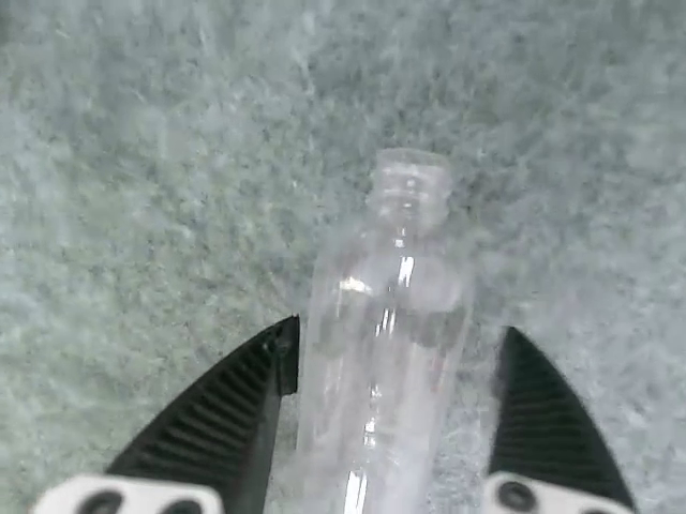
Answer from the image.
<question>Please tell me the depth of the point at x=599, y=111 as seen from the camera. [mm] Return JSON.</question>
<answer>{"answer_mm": 126}</answer>
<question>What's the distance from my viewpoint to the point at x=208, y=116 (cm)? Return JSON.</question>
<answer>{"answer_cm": 12.8}</answer>
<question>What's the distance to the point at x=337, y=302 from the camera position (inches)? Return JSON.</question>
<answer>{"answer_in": 5.8}</answer>
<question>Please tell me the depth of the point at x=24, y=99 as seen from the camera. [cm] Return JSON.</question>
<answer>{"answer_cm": 12.8}</answer>
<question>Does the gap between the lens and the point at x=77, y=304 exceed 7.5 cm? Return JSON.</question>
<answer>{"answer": true}</answer>
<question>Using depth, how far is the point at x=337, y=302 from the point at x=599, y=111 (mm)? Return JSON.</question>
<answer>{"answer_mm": 89}</answer>
